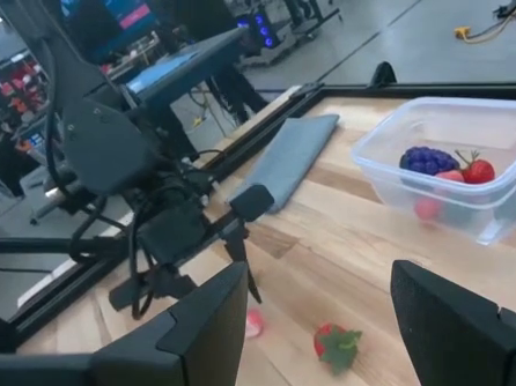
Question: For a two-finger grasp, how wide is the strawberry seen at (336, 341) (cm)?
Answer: 3.7 cm.

